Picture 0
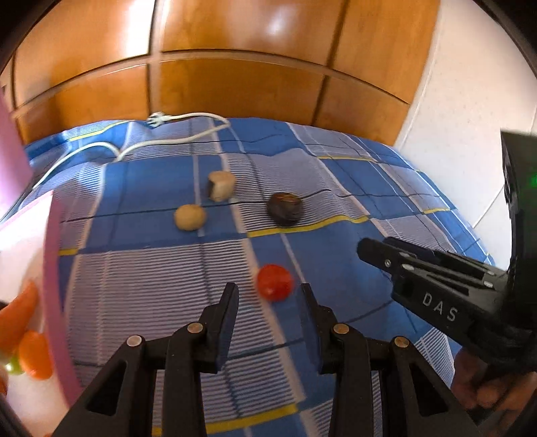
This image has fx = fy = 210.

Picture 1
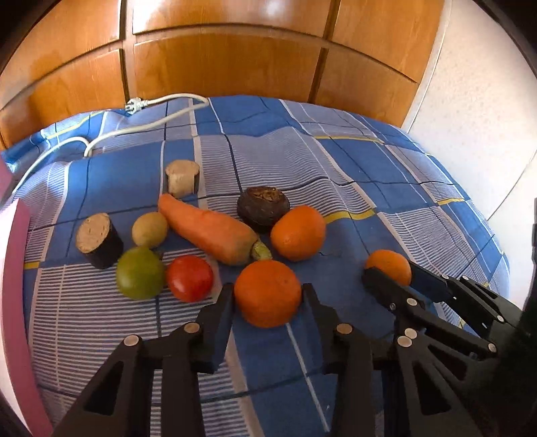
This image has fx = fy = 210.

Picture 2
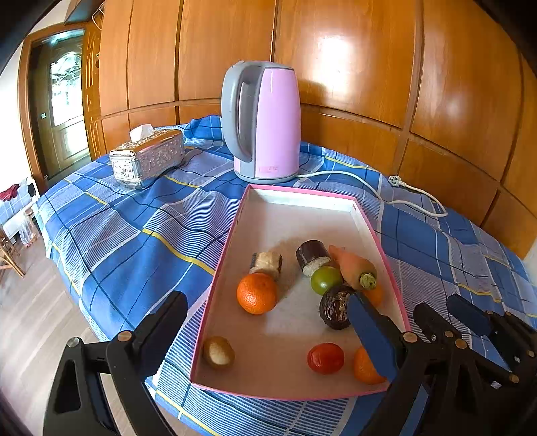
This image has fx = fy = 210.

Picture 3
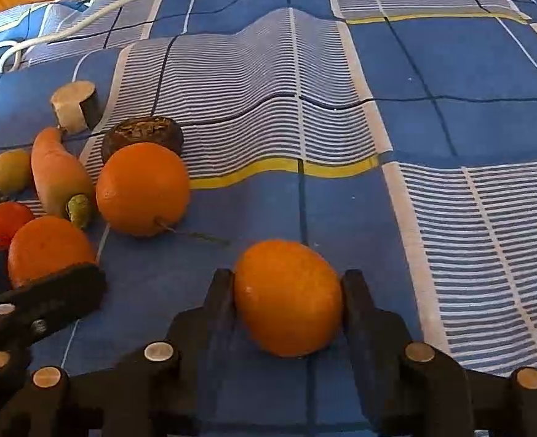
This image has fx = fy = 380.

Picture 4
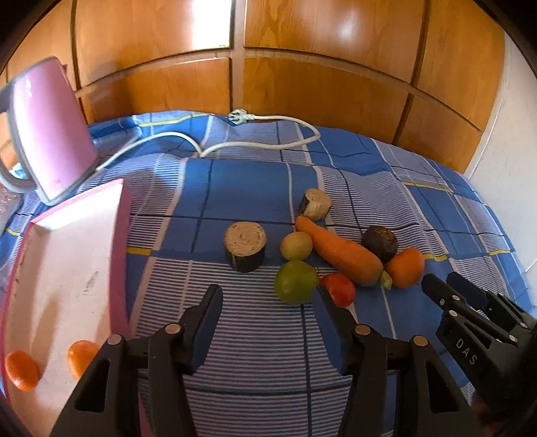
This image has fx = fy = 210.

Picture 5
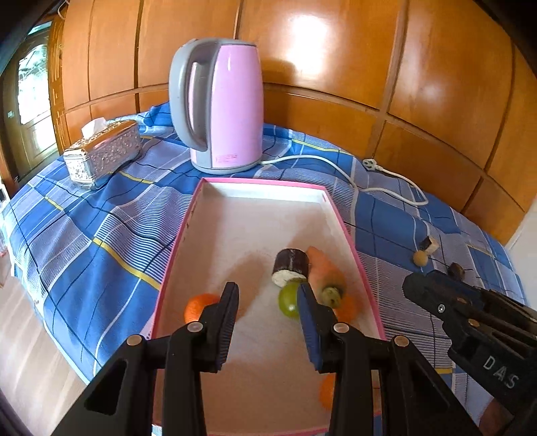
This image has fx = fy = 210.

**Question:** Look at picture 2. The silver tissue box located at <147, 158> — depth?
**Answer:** I'd say 377 millimeters.

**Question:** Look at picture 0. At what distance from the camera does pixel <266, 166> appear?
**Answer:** About 282 millimeters.

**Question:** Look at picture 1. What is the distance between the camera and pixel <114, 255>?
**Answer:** 123 millimeters from the camera.

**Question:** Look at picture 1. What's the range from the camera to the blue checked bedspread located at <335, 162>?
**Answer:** It's roughly 249 millimeters from the lens.

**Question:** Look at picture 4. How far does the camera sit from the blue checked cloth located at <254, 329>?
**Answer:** Depth: 139 millimeters.

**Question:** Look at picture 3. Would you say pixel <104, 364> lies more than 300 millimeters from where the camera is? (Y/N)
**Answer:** N

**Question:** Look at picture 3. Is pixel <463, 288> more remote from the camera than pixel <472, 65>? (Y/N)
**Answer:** N

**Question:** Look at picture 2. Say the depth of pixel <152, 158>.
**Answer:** That's 389 millimeters.

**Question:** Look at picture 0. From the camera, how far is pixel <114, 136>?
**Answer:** 286 millimeters or so.

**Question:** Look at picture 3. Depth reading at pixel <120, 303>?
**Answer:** Around 142 millimeters.

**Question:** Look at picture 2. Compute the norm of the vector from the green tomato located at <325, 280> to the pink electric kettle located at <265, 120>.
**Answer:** Around 288 millimeters, point to point.

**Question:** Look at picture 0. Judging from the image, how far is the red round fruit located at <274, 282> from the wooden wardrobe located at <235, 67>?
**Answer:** About 415 millimeters, straight-line.

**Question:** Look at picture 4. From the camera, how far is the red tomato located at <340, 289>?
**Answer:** Estimated at 146 millimeters.

